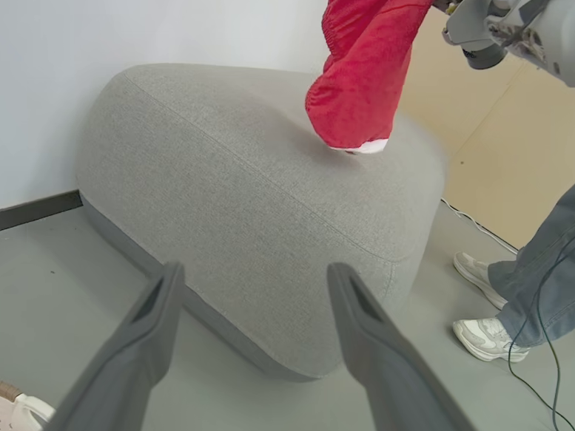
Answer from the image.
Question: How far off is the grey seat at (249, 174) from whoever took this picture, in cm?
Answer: 47.4 centimeters.

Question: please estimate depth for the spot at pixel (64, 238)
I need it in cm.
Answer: 65.3 centimeters.

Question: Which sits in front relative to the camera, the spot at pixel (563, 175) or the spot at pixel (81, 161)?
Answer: The spot at pixel (81, 161).

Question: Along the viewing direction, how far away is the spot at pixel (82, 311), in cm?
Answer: 55.7 centimeters.

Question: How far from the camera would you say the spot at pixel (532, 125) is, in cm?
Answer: 169.3 centimeters.

